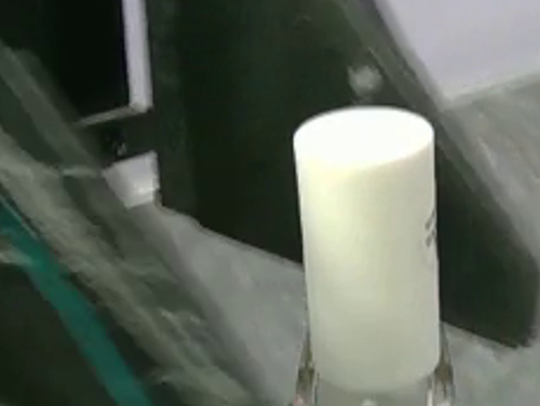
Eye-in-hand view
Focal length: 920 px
If you swept your gaze across the photo from one side edge to the other, which edge, left or right, should you start from to reach the bottle @ (374, 404) as early as possible?
Right.

A graduated filter darkens the photo progressively toward its top edge. Which of the white cap @ (362, 158) or the bottle @ (374, 404) gets darkened more?
The white cap.

In a Cartesian frame with y pointing up over the image, would subtracting the y of the white cap @ (362, 158) from the y of the bottle @ (374, 404) give a positive or negative number?
Negative.

